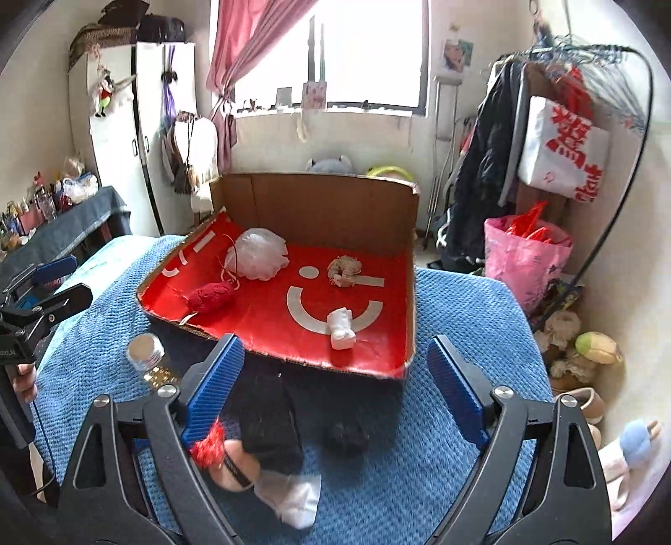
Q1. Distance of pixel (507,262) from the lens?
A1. That's 27.8 in.

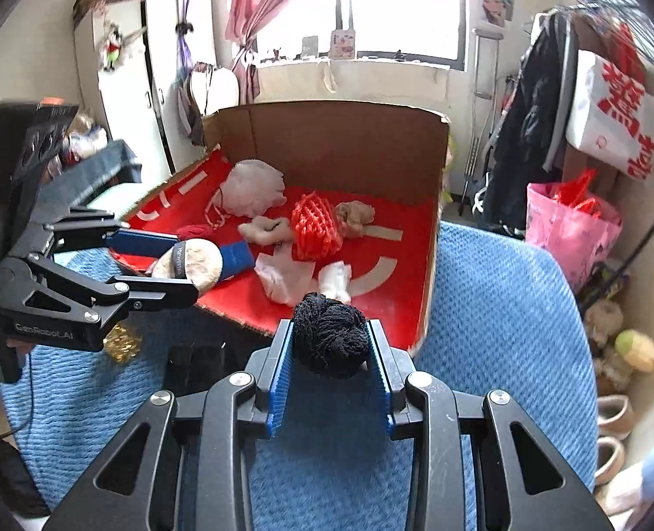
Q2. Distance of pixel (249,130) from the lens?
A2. That's 14.6 in.

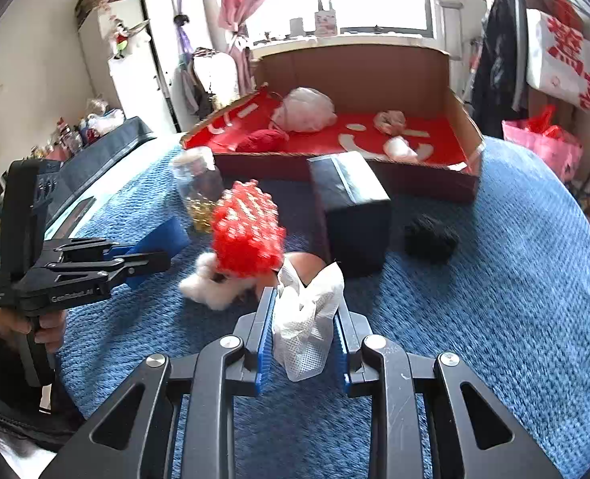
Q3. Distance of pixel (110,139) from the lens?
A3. That's 41.3 in.

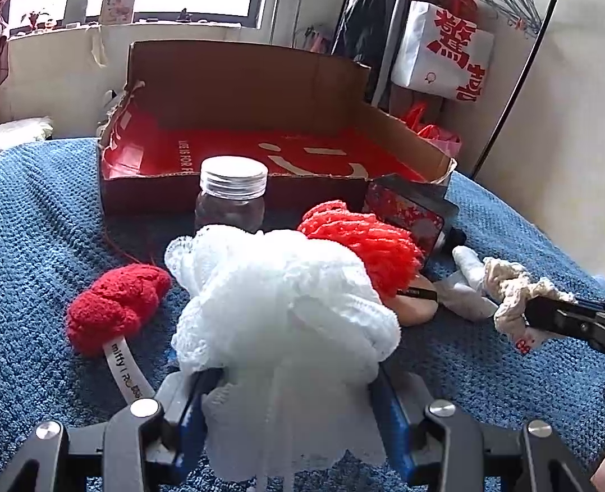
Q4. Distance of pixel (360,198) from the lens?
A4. That's 12.8 in.

